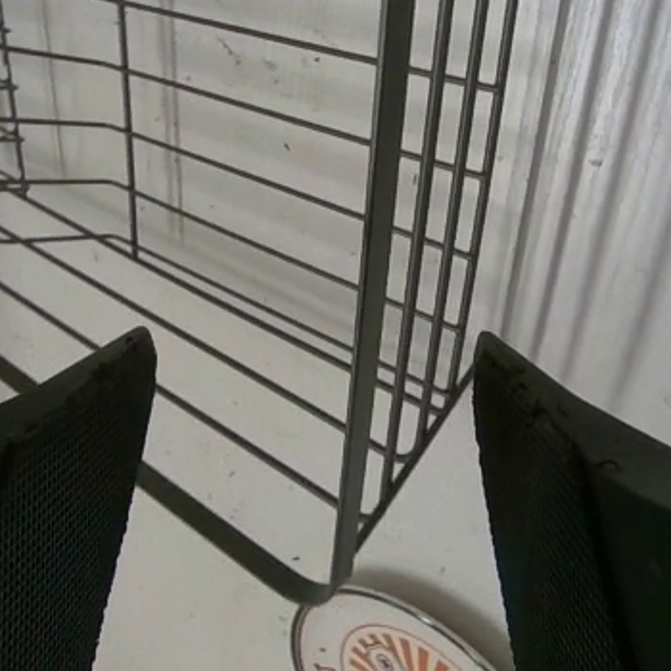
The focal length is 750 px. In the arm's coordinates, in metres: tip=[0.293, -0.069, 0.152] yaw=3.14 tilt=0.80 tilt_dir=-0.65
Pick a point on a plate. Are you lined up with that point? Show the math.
Plate: pixel (370, 656)
Where the gripper would land if it went straight down: (597, 178)
Gap right in the image ≈ -0.085 m
Gap up in the image ≈ -0.303 m
Image right, in the arm's axes = (cos(yaw), sin(yaw)) = (cos(3.14), sin(3.14)) = (-1.000, 0.002)
Image up, in the arm's axes = (-sin(yaw), cos(yaw)) = (-0.002, -1.000)
Move = gap right × image right + gap up × image up = -0.085 × (-1.000, 0.002) + (-0.303) × (-0.002, -1.000) = (0.086, 0.303) m
New position = tip + move = (0.293, -0.069) + (0.086, 0.303) = (0.379, 0.234) m
Length of the move = √(0.086² + 0.303²) = 0.315 m
Lined up (within 0.02 m)? 0.315 ≥ 0.02, so no
